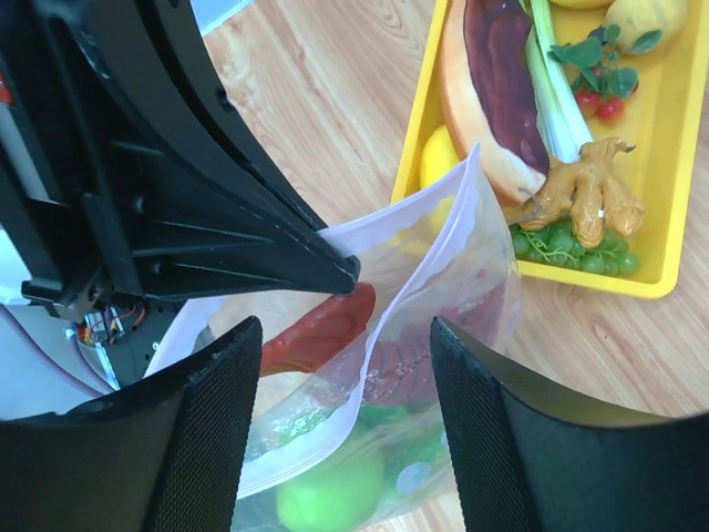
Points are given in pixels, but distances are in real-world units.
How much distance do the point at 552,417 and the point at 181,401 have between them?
6.2 centimetres

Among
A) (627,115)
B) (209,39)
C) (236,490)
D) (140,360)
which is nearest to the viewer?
(236,490)

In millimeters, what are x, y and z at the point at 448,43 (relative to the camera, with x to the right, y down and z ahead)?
(95, -212, 410)

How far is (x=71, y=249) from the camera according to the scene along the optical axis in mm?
130

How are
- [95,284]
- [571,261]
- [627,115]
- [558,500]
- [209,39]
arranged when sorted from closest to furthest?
[558,500]
[95,284]
[571,261]
[627,115]
[209,39]

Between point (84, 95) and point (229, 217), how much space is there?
0.051 m

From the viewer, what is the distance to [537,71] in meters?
0.420

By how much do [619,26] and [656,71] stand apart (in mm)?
76

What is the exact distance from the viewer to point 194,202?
13.2cm

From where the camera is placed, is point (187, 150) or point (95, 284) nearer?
point (187, 150)

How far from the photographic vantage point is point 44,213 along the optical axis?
0.384 feet

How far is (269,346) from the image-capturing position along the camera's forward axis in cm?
17.5

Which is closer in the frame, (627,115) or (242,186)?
(242,186)

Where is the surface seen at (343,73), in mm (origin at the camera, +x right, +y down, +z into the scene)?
(-7, -228, 513)

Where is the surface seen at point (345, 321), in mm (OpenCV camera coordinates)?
(-2, 24, 182)

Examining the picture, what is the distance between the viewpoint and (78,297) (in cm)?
13.3

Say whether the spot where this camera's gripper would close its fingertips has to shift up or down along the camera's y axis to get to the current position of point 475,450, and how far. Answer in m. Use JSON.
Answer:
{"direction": "down", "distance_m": 0.023}

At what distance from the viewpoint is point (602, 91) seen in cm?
41.4

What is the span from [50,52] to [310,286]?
10.1 cm

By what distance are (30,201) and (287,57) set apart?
48.8 centimetres

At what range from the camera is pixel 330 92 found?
51.3 centimetres

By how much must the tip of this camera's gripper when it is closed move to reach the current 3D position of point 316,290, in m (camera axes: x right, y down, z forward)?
(-0.011, -0.010, 0.013)

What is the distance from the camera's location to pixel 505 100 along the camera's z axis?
382 millimetres

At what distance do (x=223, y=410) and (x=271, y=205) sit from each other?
6.5 cm

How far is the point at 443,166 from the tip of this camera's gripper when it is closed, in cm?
29.9

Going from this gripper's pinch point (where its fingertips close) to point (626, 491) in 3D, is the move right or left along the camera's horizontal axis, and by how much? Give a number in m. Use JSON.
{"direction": "right", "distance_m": 0.034}

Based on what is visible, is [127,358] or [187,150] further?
[127,358]
